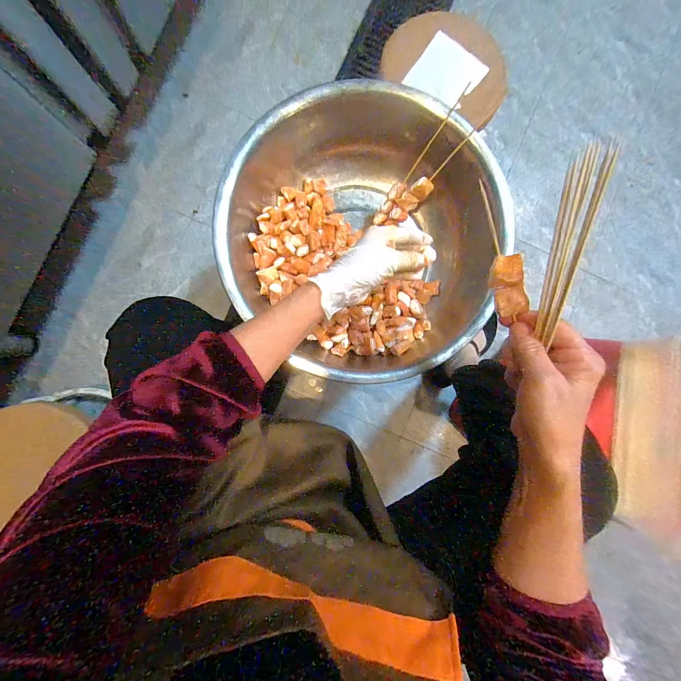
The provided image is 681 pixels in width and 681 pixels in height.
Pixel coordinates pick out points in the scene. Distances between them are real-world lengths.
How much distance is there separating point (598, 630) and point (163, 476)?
15.69 inches

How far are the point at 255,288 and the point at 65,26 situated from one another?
1.644 ft

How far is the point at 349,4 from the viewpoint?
75.1cm

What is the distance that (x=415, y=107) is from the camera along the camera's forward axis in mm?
408

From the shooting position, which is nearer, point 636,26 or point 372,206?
point 372,206

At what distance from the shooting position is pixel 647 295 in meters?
0.816

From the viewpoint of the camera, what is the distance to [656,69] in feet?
2.911

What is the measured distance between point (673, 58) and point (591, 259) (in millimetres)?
718

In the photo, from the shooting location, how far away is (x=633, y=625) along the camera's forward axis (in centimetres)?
87.6

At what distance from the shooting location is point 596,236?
826mm

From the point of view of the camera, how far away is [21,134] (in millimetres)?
479

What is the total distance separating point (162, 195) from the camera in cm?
71.6

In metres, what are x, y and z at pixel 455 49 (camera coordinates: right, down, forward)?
(0.227, -0.575, 0.597)

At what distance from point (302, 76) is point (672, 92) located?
42.49 inches

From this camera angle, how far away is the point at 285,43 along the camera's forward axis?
0.756 m

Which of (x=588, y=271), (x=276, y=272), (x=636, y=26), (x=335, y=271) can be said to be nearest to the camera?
(x=335, y=271)

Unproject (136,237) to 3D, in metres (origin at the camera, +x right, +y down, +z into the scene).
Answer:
(-0.477, -0.241, 0.708)

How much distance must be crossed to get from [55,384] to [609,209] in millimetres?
1422

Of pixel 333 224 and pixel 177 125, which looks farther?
pixel 177 125

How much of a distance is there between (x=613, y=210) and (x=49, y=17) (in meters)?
1.216

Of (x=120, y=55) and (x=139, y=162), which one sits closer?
(x=120, y=55)

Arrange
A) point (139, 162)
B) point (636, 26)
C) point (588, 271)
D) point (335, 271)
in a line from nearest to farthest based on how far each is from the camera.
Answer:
1. point (335, 271)
2. point (139, 162)
3. point (588, 271)
4. point (636, 26)

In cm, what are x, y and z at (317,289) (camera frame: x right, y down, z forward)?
(-2.3, -5.2, 31.0)
